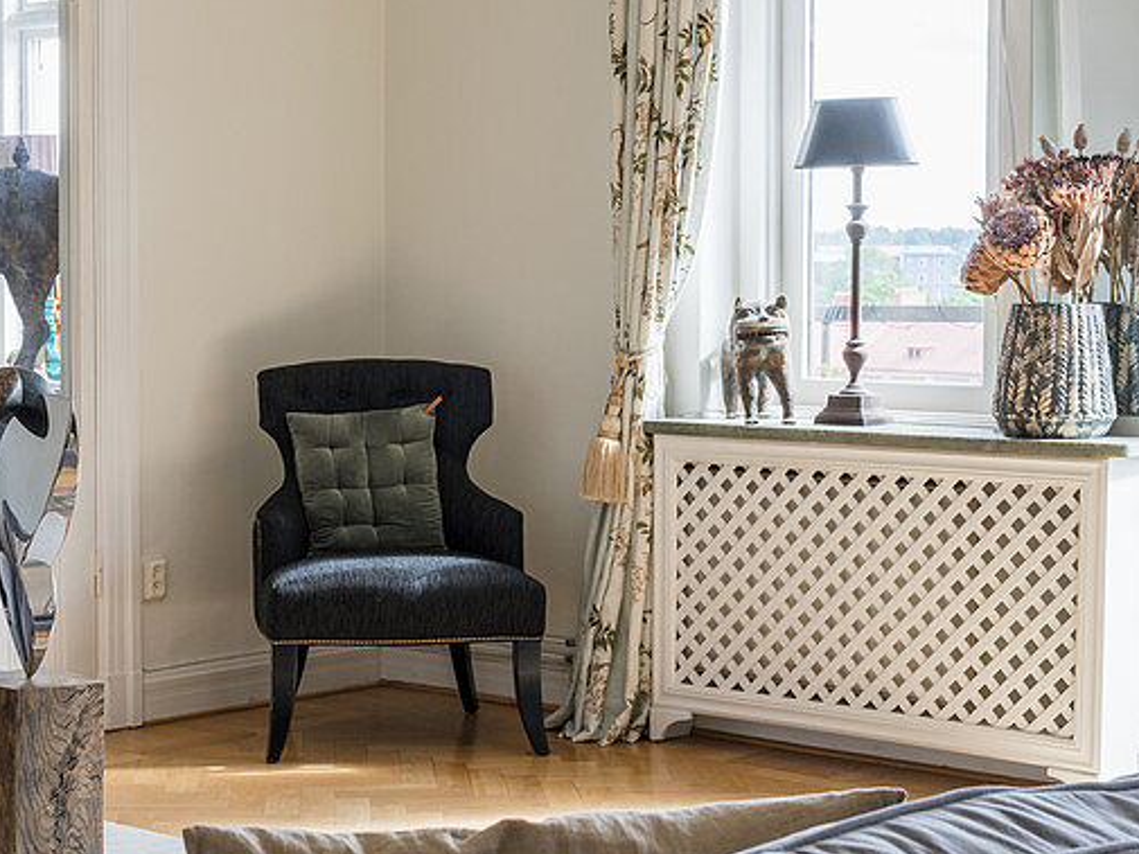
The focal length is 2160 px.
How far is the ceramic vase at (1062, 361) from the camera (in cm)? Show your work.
Opposite edges: (1056, 301), (1056, 439)
Real size ~ 30.3 cm
Apparent size = 439 - 301 = 138 px
Depth = focal length * real size / apparent size = 2160 * 30.3 / 138 = 474.3 cm
